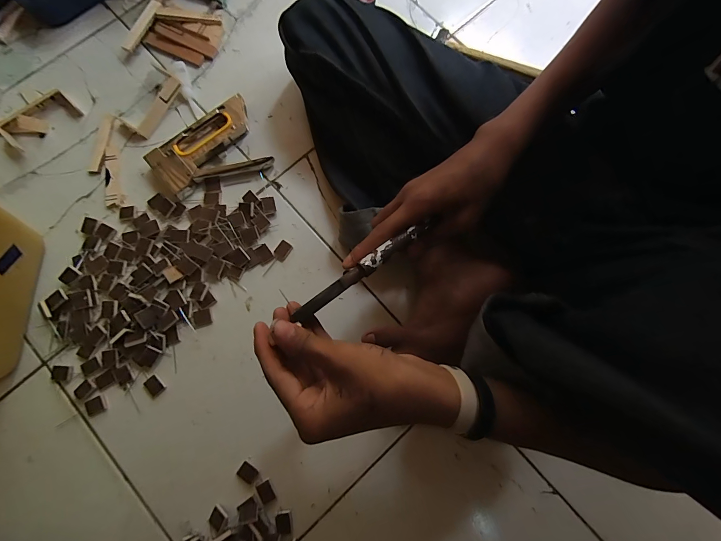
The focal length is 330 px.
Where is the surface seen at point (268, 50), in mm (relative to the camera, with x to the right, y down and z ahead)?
(-154, -370, 562)

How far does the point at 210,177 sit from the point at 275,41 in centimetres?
26.8

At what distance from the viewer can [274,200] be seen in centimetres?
50.2

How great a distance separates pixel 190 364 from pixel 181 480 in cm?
14.4

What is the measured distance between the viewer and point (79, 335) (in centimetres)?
45.8

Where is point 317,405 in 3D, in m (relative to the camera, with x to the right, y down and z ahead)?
(-0.030, 0.095, 0.235)

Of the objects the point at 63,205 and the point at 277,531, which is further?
the point at 63,205

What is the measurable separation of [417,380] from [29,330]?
53.5 cm

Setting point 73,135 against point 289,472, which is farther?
point 73,135

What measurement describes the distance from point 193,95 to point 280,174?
19.9cm

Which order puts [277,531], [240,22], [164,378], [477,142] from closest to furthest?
[477,142] → [277,531] → [164,378] → [240,22]

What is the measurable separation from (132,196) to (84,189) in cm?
7.8

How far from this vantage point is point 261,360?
0.856ft

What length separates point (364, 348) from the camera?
24.2cm

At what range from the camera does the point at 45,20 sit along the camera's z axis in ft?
1.784

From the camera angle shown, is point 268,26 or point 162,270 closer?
point 162,270

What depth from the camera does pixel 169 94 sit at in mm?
518

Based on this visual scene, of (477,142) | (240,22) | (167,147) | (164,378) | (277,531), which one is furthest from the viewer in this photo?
(240,22)

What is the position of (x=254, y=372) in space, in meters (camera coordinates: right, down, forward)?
(-0.142, 0.137, 0.447)

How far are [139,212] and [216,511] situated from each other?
419 mm

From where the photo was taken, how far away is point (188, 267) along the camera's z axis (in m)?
0.474

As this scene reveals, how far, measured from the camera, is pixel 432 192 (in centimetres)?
30.1

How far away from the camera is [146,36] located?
550 millimetres
